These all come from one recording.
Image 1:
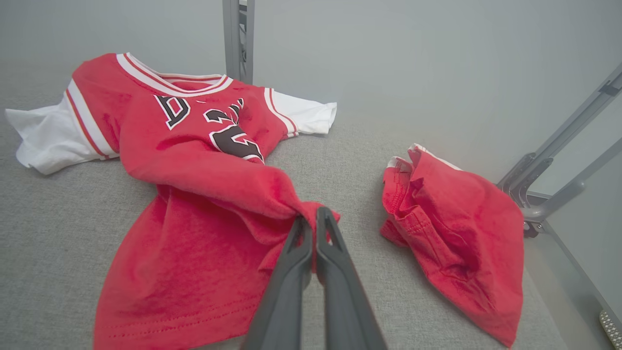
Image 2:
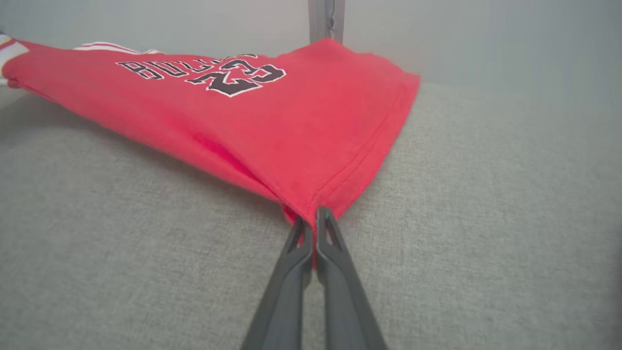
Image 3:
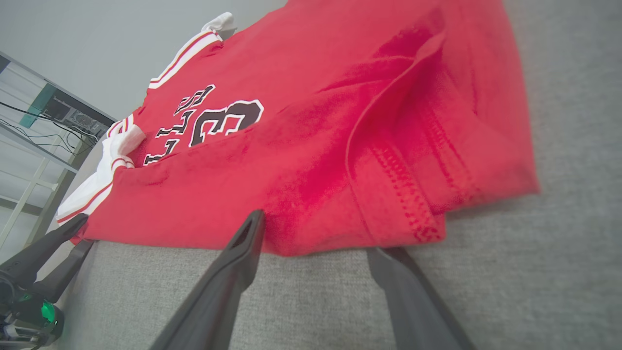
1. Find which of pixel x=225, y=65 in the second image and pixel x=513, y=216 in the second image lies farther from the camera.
Pixel x=225, y=65 in the second image, by depth.
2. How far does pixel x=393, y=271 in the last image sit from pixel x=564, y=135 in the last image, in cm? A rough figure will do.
That's roughly 8 cm.
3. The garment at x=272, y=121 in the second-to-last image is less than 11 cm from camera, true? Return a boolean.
false
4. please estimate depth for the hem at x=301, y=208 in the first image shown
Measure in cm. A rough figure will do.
Around 10 cm.
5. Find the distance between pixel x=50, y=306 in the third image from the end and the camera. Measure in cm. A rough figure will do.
15 cm.
